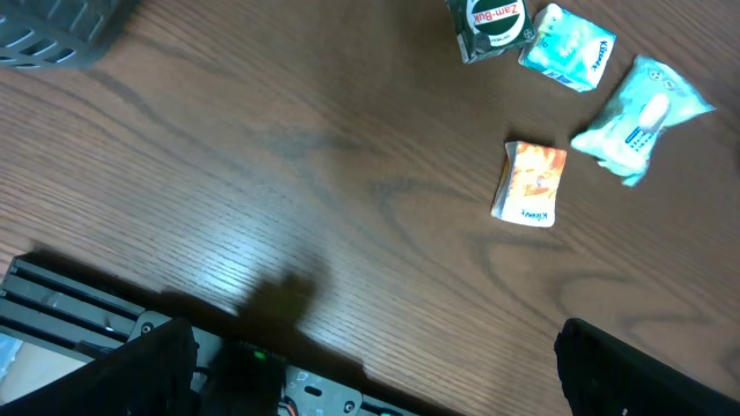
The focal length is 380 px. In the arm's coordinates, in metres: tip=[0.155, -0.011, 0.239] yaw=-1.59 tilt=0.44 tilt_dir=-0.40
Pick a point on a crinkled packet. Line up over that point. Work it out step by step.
Crinkled packet: at (656, 102)
Where the gripper would land: (323, 231)
Gap right in the image ≈ 0.325 m
Gap up in the image ≈ 0.128 m
Image right, in the arm's axes = (cos(yaw), sin(yaw)) = (cos(-1.59), sin(-1.59)) = (-0.019, -1.000)
Image up, in the arm's axes = (-sin(yaw), cos(yaw)) = (1.000, -0.019)
Move = gap right × image right + gap up × image up = 0.325 × (-0.019, -1.000) + 0.128 × (1.000, -0.019) = (0.122, -0.327) m
New position = tip + move = (0.155, -0.011) + (0.122, -0.327) = (0.277, -0.338) m
Distance to move = √(0.122² + (-0.327)²) = 0.349 m
Lined up before the move (within 0.02 m)? 0.349 ≥ 0.02, so no
